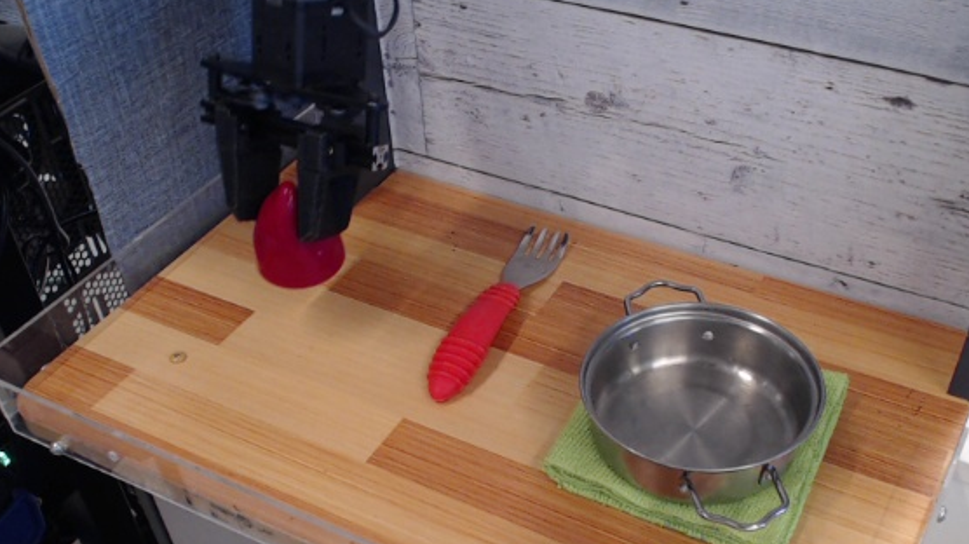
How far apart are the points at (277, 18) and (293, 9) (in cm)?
1.0
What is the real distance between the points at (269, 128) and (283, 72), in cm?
3.0
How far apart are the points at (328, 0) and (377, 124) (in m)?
0.06
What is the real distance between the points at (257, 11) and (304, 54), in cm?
2.8
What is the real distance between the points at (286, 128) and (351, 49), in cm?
4.5
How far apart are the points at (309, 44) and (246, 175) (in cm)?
7.0
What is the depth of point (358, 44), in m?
0.47
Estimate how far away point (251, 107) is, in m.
0.47
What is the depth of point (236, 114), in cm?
46.6
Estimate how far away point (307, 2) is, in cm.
43.3
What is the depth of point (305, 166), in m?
0.45
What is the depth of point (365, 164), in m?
0.45
